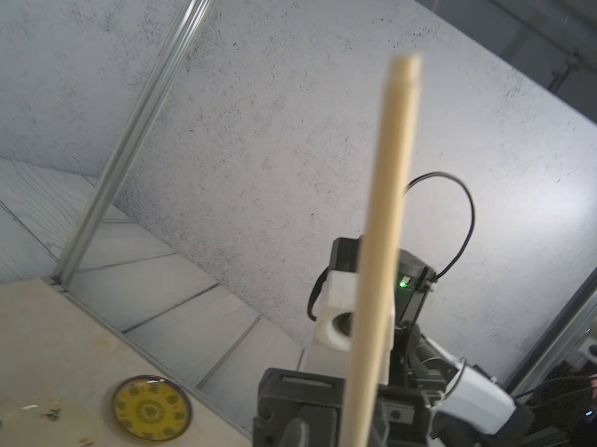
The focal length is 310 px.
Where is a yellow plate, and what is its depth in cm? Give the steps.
Position in the image: (152, 408)
Edges: (111, 400), (191, 418)
Size in the image = sqrt((191 - 111)^2 + (418 - 400)^2) = 82 px
Actual size ≈ 14.7 cm
Depth = focal length * actual size / size in the image = 310 * 14.7 / 82 = 55.6 cm
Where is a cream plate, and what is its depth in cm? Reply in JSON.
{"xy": [33, 444], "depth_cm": 43.6}
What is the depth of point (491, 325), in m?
0.68
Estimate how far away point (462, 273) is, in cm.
67.7
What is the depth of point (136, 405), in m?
0.57
